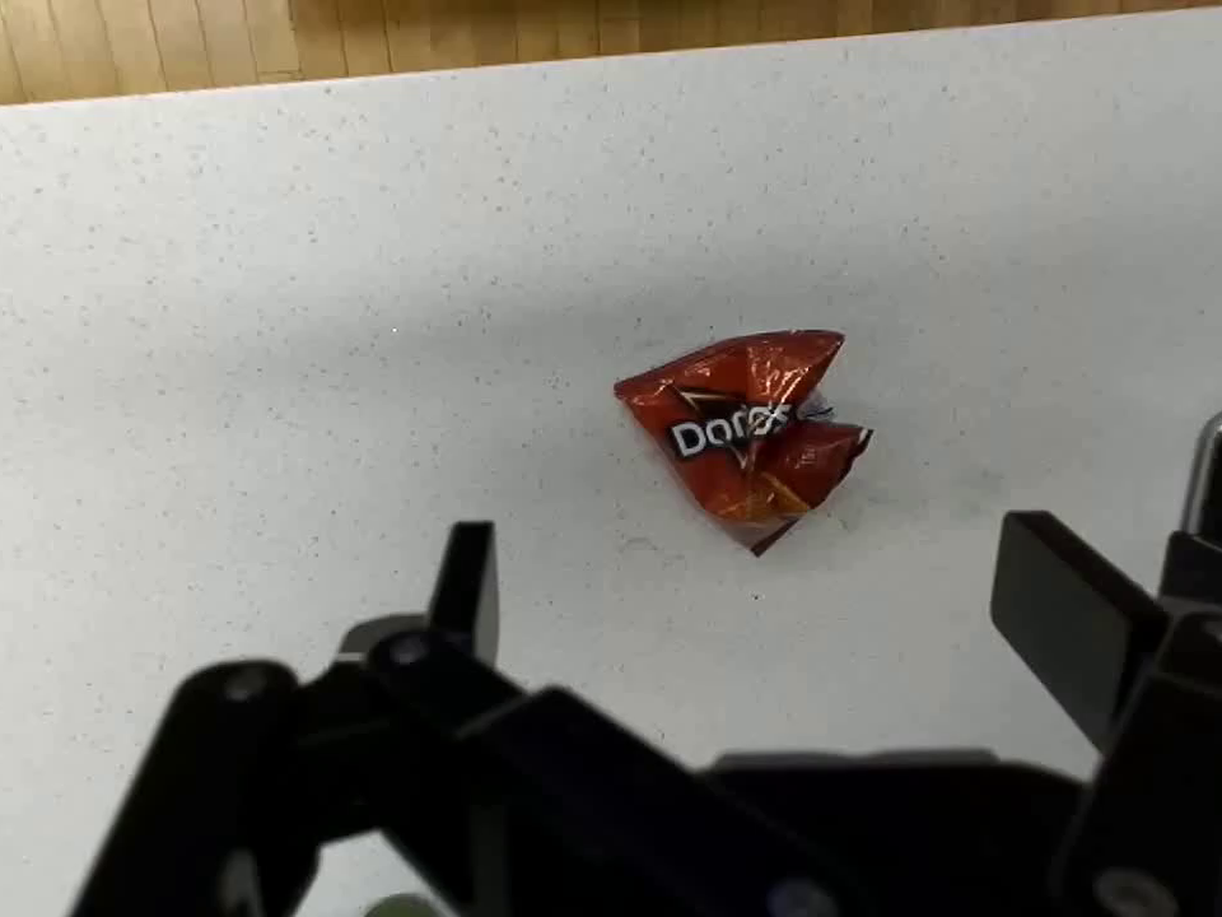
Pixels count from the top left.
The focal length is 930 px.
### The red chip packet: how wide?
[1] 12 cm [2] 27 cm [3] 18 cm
1

